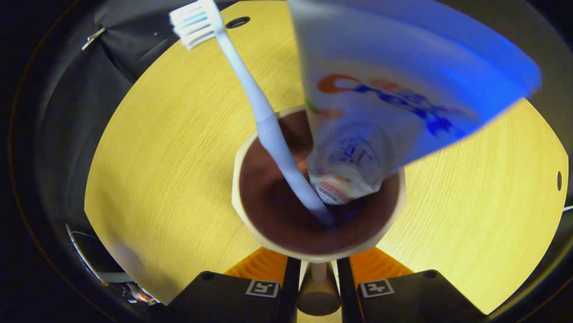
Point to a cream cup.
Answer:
[316,250]

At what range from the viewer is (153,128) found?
0.23 m

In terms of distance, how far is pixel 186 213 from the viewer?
0.19m

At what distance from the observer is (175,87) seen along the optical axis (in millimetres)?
244

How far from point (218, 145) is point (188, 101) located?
0.324 feet

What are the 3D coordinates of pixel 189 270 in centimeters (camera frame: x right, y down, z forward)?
(-12.5, 15.2, 17.5)

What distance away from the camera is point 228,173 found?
0.648 feet

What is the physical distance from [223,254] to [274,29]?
14.18 inches

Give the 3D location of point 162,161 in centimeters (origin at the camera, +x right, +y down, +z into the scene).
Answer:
(-16.8, 0.4, 21.8)

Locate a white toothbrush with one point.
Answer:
(245,84)

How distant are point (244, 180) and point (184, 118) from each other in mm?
195

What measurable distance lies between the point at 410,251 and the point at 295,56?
29.5 cm

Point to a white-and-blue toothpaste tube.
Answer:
(387,84)

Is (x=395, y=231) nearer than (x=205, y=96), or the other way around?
(x=395, y=231)

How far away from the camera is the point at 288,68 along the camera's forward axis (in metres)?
0.21

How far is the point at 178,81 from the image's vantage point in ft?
0.81

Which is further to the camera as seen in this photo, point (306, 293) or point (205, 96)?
point (205, 96)

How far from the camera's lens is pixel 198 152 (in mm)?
209

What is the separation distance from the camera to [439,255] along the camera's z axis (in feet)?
0.41

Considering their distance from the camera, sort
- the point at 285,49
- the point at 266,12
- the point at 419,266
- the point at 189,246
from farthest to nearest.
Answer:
the point at 266,12 → the point at 285,49 → the point at 189,246 → the point at 419,266
